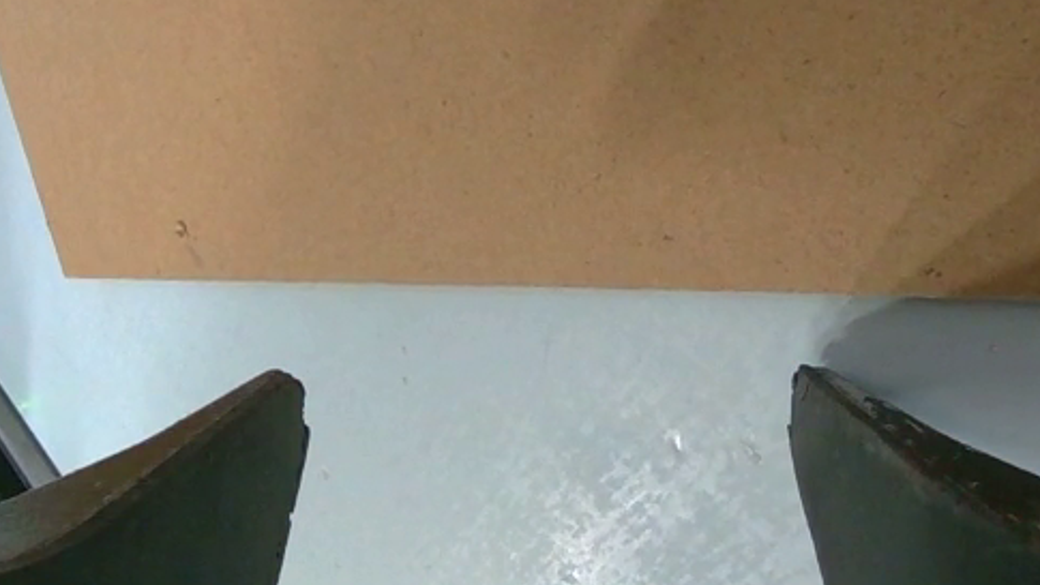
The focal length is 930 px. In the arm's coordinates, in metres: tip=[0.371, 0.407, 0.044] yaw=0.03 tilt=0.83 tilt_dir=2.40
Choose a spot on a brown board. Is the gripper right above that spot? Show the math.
Brown board: at (880, 26)
Spot straight below the gripper: (633, 335)
Error right in the image ≈ 0.040 m
Error up in the image ≈ 0.057 m
Image right, in the arm's axes = (cos(yaw), sin(yaw)) = (cos(0.03), sin(0.03)) = (1.000, 0.030)
Image up, in the arm's axes = (-sin(yaw), cos(yaw)) = (-0.030, 1.000)
Move = error right × image right + error up × image up = 0.040 × (1.000, 0.030) + 0.057 × (-0.030, 1.000) = (0.038, 0.058) m
Goal = tip + move = (0.371, 0.407) + (0.038, 0.058) = (0.409, 0.465) m
Distance to move = √(0.038² + 0.058²) = 0.069 m
Lined up (within 0.02 m)? 0.069 ≥ 0.02, so no
